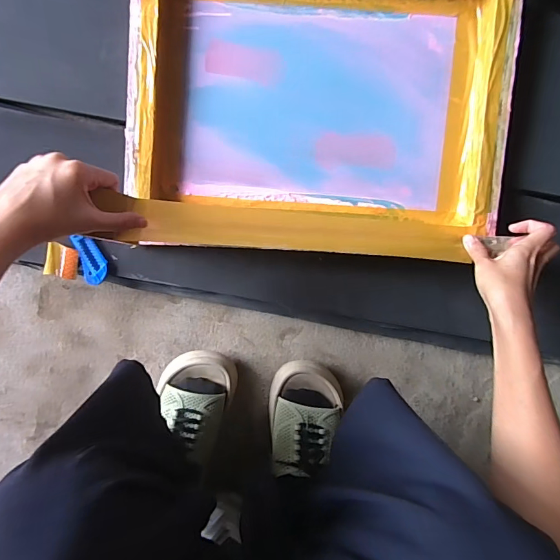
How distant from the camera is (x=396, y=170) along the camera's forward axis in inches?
19.38

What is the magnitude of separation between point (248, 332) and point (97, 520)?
302 millimetres

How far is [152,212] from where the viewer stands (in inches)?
17.95

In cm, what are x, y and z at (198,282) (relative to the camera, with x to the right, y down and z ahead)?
(-11.1, 0.3, 51.4)

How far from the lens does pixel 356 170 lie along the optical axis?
49.7 centimetres

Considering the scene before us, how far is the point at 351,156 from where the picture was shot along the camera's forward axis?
0.493m

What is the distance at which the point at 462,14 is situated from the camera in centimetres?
47.2

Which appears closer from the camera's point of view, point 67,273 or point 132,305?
point 67,273

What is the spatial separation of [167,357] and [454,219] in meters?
0.439

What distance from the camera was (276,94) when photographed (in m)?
0.472

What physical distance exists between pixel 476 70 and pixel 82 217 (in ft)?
1.599

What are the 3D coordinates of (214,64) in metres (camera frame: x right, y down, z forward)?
(-0.083, -0.274, 0.466)

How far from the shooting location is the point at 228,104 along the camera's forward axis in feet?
1.552

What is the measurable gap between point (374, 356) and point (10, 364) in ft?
1.733

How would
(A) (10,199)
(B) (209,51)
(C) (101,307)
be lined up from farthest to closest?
(C) (101,307)
(B) (209,51)
(A) (10,199)

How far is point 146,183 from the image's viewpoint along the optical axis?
457mm

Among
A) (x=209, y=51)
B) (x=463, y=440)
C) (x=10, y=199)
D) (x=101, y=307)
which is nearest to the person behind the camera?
(x=10, y=199)

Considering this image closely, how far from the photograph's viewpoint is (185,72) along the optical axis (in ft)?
1.557

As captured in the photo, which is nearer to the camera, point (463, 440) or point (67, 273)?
point (67, 273)

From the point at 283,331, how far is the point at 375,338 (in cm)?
13.7

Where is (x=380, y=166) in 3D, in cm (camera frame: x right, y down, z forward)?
(13.0, -14.8, 49.3)

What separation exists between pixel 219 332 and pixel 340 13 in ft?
1.482

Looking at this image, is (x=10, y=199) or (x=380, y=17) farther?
(x=380, y=17)
